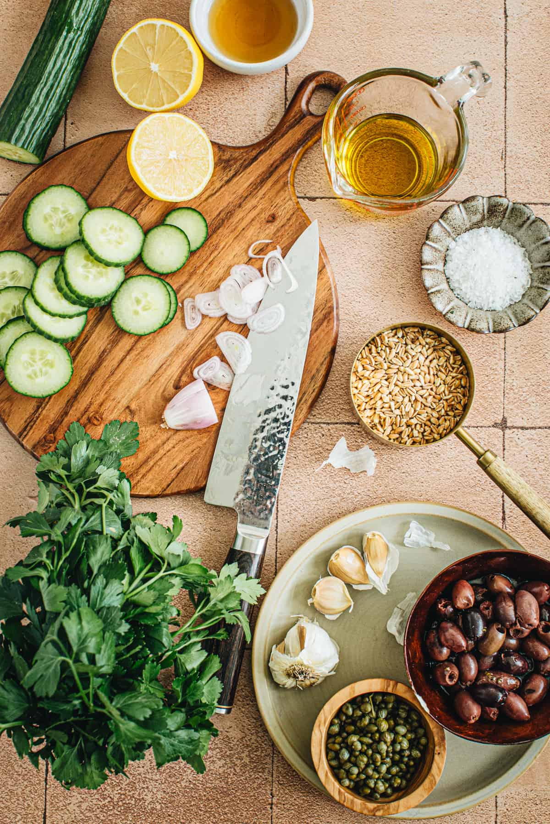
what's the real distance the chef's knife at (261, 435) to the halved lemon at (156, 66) Roughly 25.4 centimeters.
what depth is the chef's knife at Roughly 51.9 centimeters.
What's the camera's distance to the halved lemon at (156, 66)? Roughly 52.3 centimeters.
